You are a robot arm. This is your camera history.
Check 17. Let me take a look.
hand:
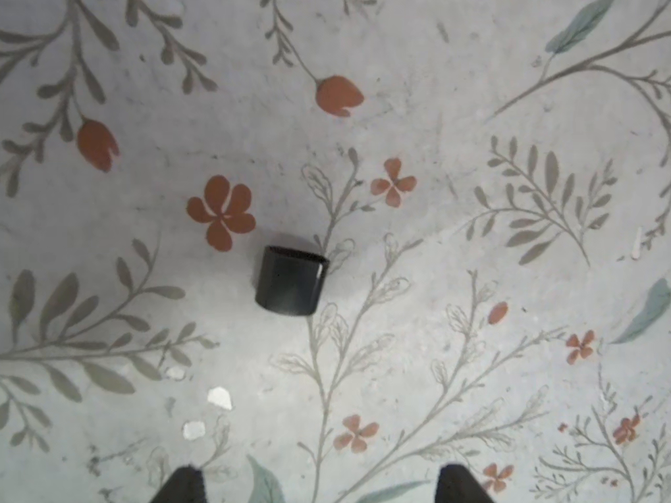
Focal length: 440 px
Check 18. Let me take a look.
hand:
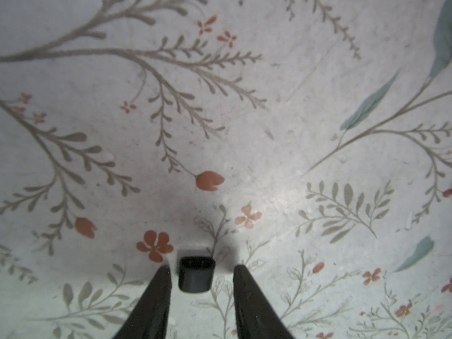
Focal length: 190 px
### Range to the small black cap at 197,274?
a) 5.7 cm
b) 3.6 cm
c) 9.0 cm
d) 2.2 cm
c

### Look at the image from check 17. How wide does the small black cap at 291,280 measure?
1.7 cm.

